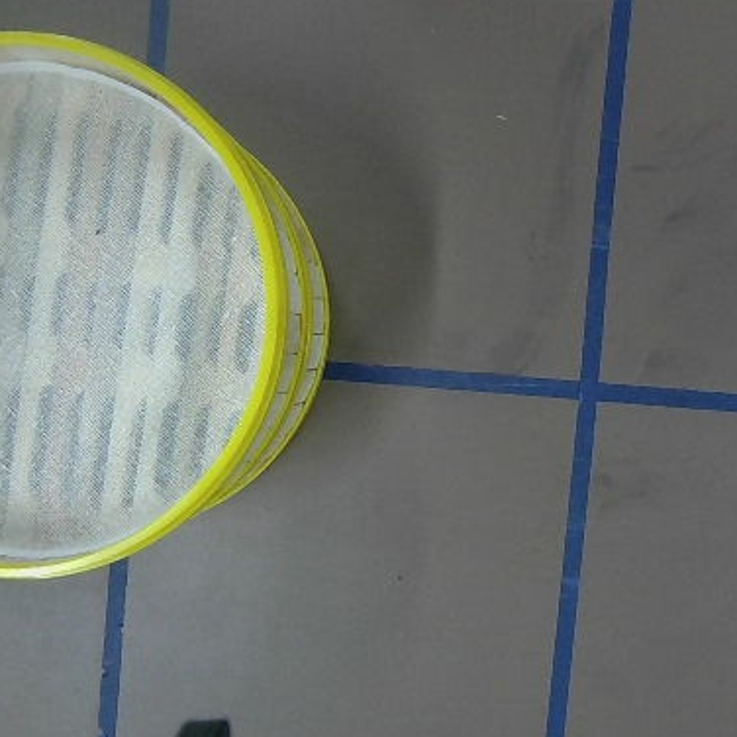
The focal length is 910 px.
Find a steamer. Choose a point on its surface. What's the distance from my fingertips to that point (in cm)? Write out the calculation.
Where the fingertips would meet: at (504, 732), depth ≈ 16.0 cm
Steamer: at (42, 302), depth ≈ 39.7 cm
Forward = object depth - fingertip depth = 39.7 - 16.0 = 23.7 cm
Right of the fingertips ≈ -18.7 cm
Down from the fingertips ≈ -9.9 cm
Total distance = sqrt(forward^2 + right^2 + down^2) = sqrt(23.7^2 + (-18.7)^2 + (-9.9)^2) = 31.8 cm
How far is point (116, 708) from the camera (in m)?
0.49
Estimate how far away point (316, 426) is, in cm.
48.6
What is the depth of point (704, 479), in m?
0.49
